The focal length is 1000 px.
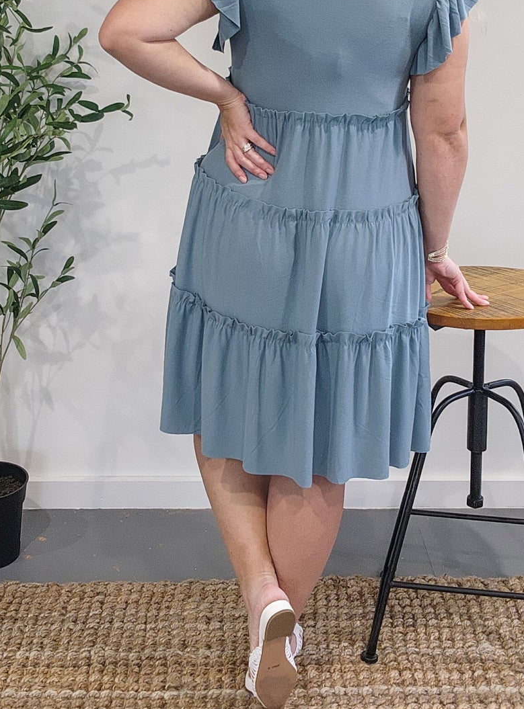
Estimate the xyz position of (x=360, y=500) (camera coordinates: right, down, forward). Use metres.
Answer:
(0.27, 0.39, 2.75)

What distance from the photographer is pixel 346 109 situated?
1.65 meters

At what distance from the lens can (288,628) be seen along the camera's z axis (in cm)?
181

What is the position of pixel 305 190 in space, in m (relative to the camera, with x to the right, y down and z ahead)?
(0.07, -0.28, 1.69)

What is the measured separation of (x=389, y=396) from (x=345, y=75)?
0.57 metres

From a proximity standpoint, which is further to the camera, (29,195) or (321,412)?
(29,195)

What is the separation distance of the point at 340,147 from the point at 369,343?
35 cm

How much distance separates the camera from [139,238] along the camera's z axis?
2561mm

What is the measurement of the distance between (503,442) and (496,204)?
656 mm

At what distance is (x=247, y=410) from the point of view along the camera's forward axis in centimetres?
179

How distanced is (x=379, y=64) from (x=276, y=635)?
1.00 metres

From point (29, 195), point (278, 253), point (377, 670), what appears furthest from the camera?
point (29, 195)

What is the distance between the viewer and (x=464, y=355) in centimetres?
264

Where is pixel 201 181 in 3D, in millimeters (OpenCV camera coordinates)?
(-111, -316, 1811)

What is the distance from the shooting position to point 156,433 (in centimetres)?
272

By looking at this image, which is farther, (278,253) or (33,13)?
(33,13)

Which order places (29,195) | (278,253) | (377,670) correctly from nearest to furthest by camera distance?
1. (278,253)
2. (377,670)
3. (29,195)

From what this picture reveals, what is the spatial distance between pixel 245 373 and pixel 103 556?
37.3 inches

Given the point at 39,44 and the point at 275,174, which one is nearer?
the point at 275,174

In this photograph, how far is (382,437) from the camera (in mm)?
1812

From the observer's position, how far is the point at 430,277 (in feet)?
6.40

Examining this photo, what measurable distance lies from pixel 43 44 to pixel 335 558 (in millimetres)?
1445

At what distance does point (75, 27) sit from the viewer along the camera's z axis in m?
2.38
